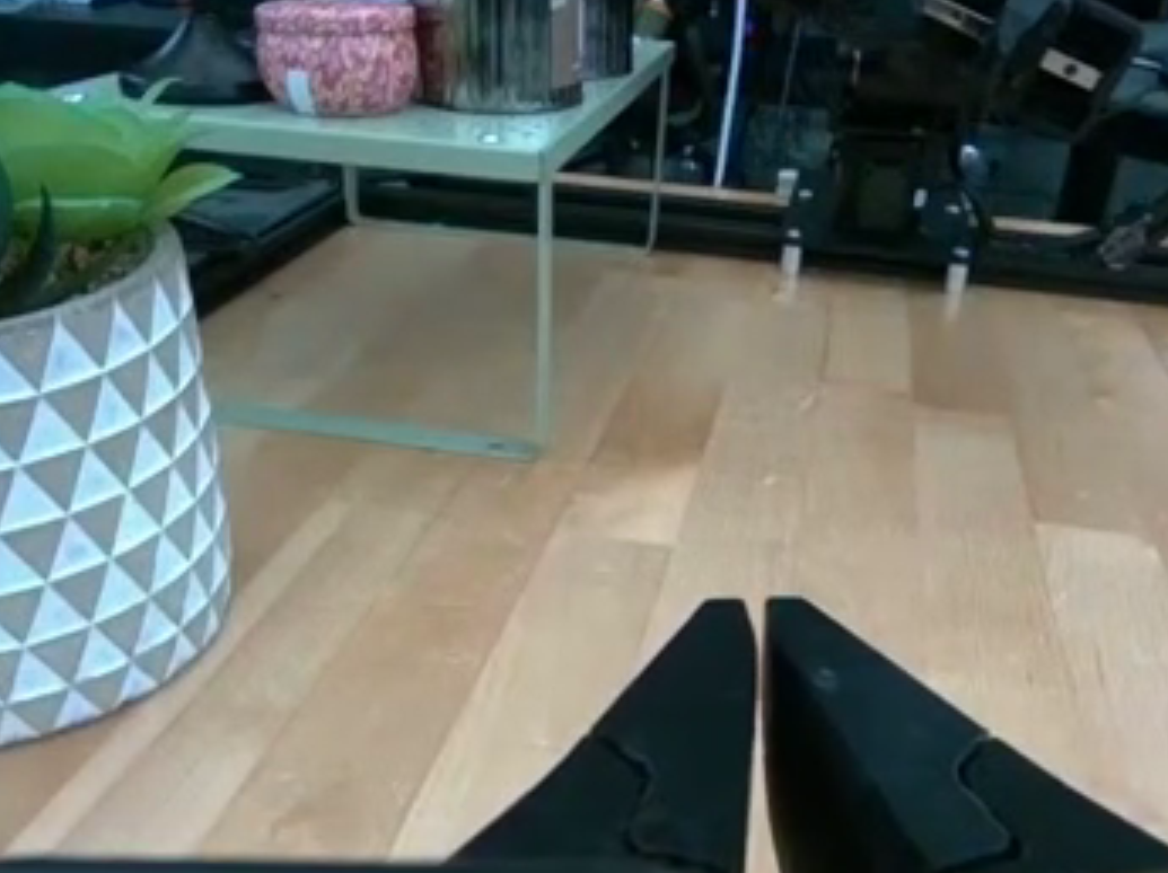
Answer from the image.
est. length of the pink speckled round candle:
62 millimeters
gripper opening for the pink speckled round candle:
41 millimeters
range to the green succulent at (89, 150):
274 millimeters
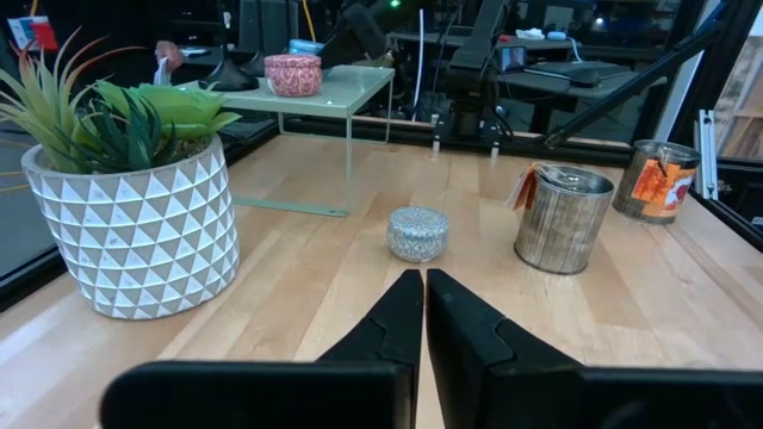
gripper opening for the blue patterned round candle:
59 millimeters
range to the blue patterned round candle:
373 millimeters
